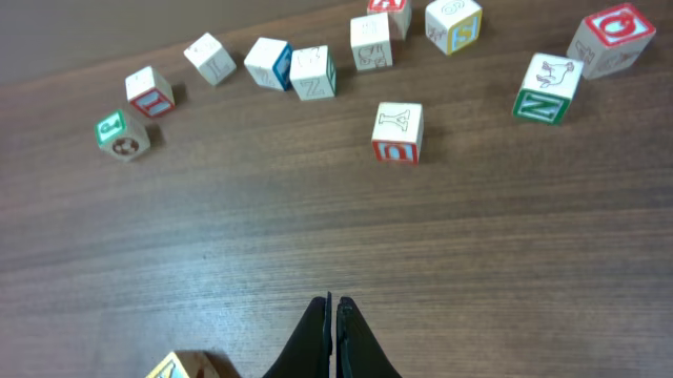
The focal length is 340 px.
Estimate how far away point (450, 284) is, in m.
0.208
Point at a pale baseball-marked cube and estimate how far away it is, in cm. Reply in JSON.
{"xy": [398, 124], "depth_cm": 22.7}
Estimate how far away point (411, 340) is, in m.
0.201
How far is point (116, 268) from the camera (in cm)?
27.4
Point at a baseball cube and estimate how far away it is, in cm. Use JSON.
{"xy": [552, 78], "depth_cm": 21.2}
